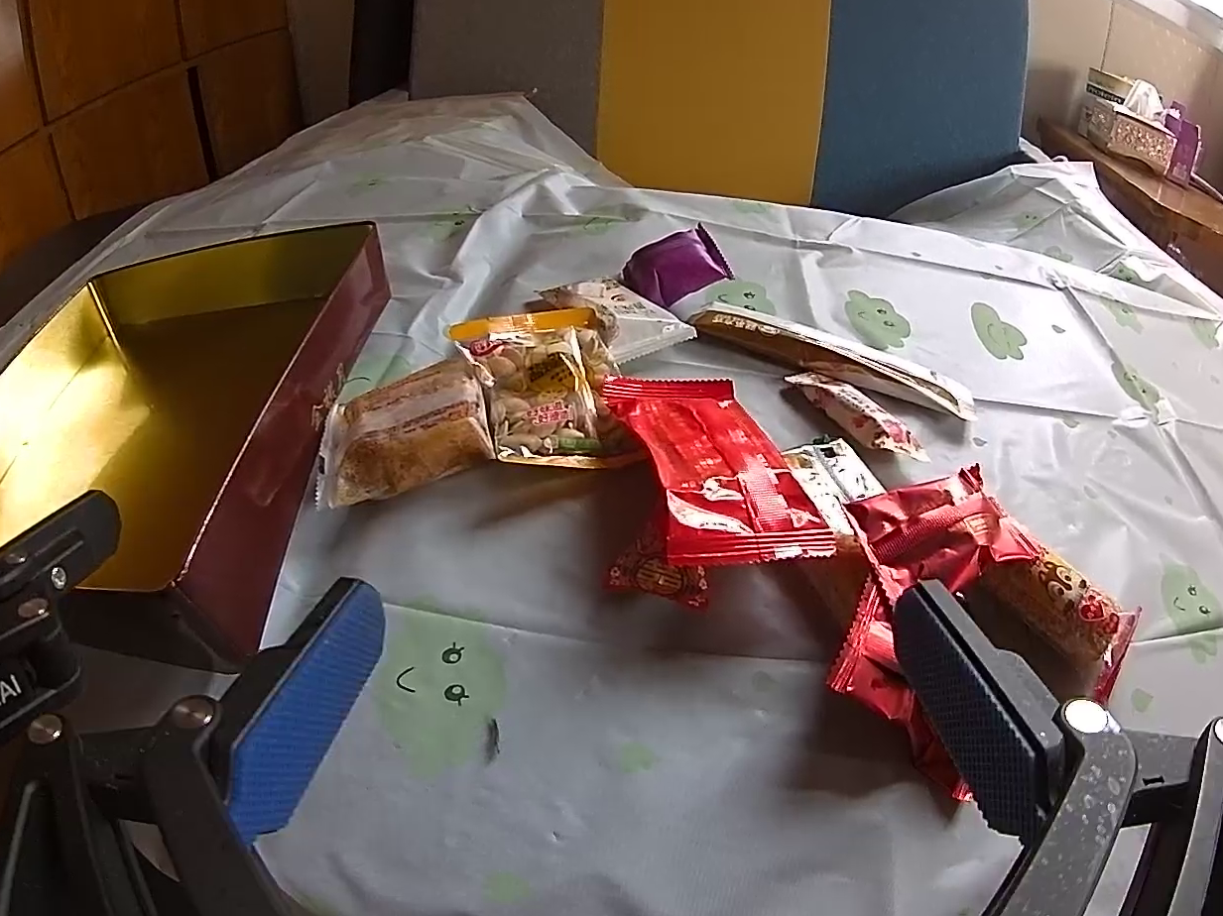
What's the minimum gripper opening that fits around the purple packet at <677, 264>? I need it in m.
0.038m

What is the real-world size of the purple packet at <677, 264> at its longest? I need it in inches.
2.3in

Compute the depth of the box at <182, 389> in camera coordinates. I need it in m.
0.303m

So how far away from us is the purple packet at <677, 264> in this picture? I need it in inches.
14.0in

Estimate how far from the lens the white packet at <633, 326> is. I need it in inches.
12.5in

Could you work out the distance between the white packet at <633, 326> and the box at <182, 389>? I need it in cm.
28.4cm

